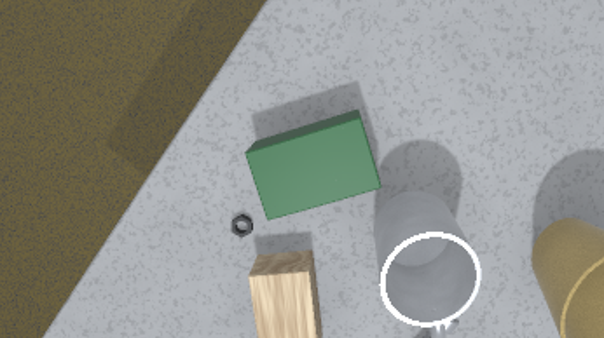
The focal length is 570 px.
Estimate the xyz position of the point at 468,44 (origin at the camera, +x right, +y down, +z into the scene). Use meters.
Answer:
(0.131, -0.094, 0.425)

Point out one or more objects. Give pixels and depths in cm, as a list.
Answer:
- nut (241, 232): 46.4 cm
- mug (425, 265): 45.6 cm
- block (313, 166): 40.0 cm

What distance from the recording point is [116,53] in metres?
1.29

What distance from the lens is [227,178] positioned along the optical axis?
18.18 inches

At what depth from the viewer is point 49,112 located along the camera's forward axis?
1335 mm

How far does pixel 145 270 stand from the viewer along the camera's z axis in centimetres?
48.6

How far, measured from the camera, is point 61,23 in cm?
128.4

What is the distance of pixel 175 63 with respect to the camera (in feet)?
4.22

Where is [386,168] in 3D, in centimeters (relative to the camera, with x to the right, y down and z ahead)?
(6.7, 0.0, 45.0)

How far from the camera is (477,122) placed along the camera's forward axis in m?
0.44

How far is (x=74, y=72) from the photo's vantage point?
1309 millimetres
